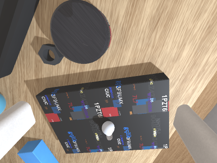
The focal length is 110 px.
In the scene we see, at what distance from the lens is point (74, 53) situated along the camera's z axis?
0.566 ft

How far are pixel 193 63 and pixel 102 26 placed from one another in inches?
6.52

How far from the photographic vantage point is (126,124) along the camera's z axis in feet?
0.73

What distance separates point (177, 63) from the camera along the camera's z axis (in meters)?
0.19

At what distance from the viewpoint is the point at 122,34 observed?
18.3 cm

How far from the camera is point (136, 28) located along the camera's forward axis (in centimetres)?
17.5

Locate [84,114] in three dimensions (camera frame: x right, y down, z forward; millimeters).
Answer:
(-44, 62, 225)

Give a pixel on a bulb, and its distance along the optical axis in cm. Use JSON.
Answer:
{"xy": [108, 129], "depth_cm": 20.3}

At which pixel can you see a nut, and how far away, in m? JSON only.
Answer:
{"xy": [47, 55], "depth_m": 0.212}

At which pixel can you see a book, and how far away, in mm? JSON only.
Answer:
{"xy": [113, 104], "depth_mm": 206}

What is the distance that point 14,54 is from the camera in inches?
8.61

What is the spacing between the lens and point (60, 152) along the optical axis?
1.111ft

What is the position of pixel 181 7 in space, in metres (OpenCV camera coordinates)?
(0.108, -0.110, 0.154)

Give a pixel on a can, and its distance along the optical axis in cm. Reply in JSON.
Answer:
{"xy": [80, 31], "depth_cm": 15.8}

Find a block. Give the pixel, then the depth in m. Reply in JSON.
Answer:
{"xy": [39, 158], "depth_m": 0.304}

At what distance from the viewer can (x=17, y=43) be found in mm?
206
